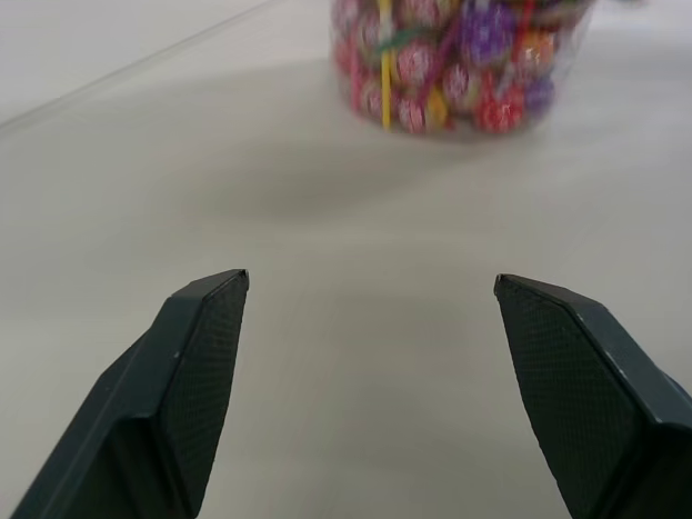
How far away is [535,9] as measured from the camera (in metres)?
0.189

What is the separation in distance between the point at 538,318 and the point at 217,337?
6.0cm

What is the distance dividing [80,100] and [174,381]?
0.878 feet

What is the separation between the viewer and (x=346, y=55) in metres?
0.235

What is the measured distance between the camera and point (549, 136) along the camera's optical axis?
249 millimetres

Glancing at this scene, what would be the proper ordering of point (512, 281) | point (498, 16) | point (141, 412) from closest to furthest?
point (141, 412) → point (512, 281) → point (498, 16)

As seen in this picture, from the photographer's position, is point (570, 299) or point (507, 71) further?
point (507, 71)

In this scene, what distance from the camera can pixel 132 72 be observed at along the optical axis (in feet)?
0.944

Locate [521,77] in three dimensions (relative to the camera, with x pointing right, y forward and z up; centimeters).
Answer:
(8.6, 21.4, 8.9)

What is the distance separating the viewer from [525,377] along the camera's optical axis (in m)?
0.087

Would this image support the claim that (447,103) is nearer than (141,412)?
No

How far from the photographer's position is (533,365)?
84 millimetres

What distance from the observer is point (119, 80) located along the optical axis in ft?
0.918

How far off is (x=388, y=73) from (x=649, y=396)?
0.200m

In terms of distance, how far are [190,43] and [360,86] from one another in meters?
0.163

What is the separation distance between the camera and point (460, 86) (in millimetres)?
217

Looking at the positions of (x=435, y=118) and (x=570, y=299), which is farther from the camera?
(x=435, y=118)

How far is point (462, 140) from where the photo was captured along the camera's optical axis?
0.804 ft

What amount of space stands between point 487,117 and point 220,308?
0.193 metres

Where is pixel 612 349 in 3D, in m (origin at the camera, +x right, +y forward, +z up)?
(0.040, 0.065, -0.013)

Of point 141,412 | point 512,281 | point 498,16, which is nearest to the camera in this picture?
point 141,412

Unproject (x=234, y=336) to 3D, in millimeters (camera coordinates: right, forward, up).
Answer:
(-23, 93, -16)
